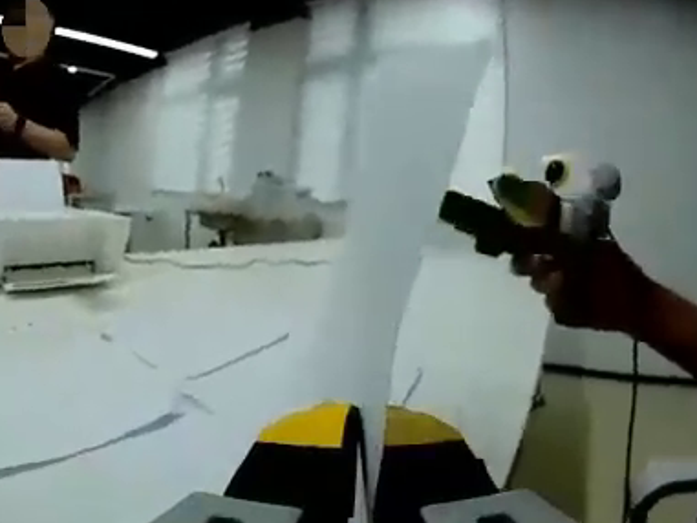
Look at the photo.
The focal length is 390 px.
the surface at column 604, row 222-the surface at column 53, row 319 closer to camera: the surface at column 604, row 222
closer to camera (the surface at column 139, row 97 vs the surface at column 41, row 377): the surface at column 41, row 377
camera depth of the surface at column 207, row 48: 137.5 in
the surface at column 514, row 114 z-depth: 83.2 in
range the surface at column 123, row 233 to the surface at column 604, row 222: 35.9 in
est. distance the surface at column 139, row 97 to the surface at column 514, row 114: 173.9 in
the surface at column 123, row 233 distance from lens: 31.3 in
